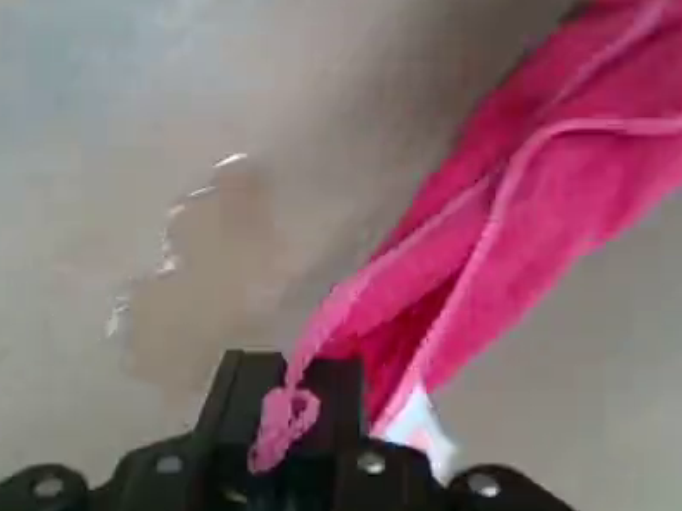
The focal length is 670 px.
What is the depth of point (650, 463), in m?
0.366
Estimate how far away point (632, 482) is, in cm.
37.3
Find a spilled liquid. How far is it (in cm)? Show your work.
Location: (209, 294)
Opposite edges: (159, 248), (272, 312)
Size in the image = √((272 - 159)² + (312 - 248)²) = 130 px
True size ≈ 6.4 cm
Distance = focal length × true size / size in the image = 670 × 6.4 / 130 = 33.0 cm
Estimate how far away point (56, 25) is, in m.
0.279
